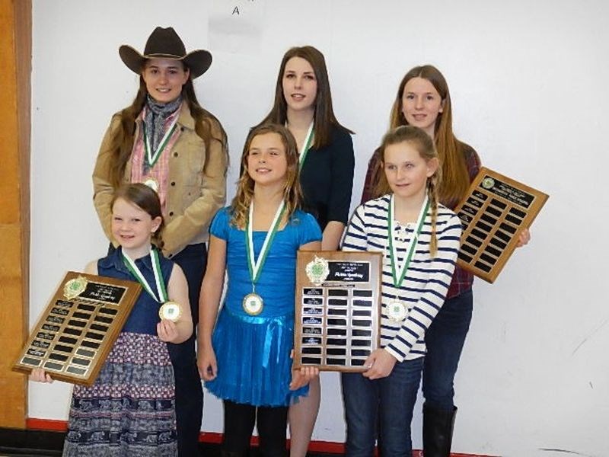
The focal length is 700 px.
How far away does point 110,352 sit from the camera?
2381mm

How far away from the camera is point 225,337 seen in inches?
99.3

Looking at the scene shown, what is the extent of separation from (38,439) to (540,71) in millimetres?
2984

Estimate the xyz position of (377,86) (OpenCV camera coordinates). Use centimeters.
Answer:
(34, -66, 325)

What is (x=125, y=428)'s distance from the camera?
7.88 ft

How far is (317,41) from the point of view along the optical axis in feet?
10.6

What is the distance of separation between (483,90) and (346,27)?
688 mm

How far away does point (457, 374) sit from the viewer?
3.35 meters

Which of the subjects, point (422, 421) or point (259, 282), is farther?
point (422, 421)

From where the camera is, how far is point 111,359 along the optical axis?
2.38m

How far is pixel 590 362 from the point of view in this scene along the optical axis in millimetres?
3264

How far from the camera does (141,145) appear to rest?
286 centimetres

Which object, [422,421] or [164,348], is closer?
[164,348]

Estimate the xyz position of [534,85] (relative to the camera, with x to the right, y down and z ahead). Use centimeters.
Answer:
(104, -65, 315)

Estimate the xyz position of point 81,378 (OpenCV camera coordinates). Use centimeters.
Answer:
(-71, 48, 222)

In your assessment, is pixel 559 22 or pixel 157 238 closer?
pixel 157 238

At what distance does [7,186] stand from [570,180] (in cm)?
261

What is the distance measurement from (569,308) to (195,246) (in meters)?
1.75

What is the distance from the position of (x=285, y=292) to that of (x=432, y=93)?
0.97m

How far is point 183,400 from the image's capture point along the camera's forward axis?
2836 mm

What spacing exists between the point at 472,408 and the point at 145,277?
180 centimetres
